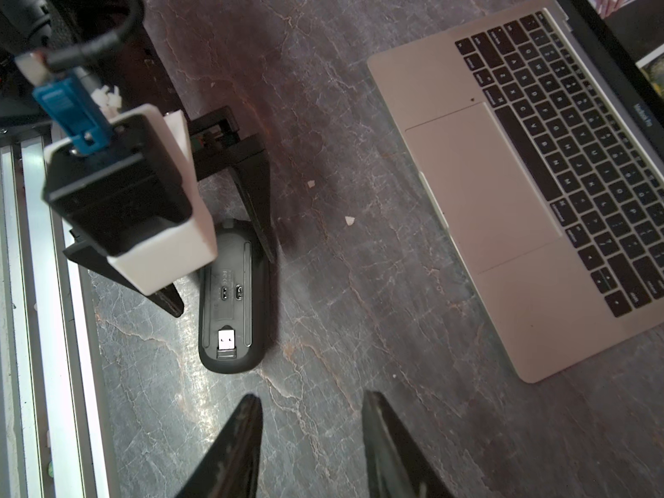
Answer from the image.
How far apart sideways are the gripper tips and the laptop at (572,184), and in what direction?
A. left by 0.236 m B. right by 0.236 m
B.

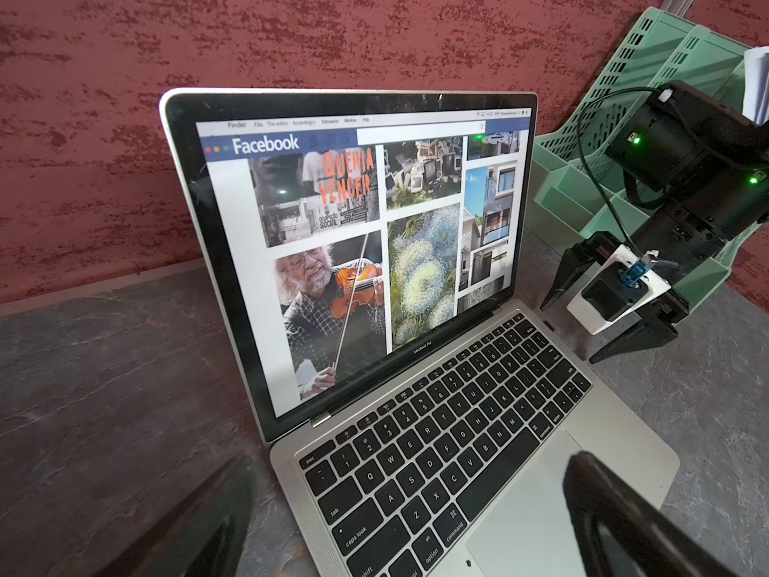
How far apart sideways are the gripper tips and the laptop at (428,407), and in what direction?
right by 0.015 m

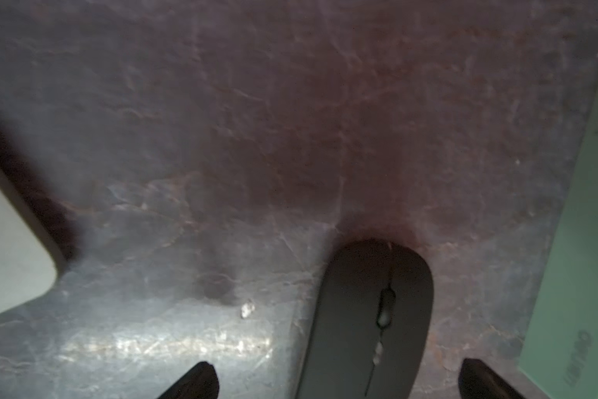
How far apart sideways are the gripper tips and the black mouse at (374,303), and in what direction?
right by 0.017 m

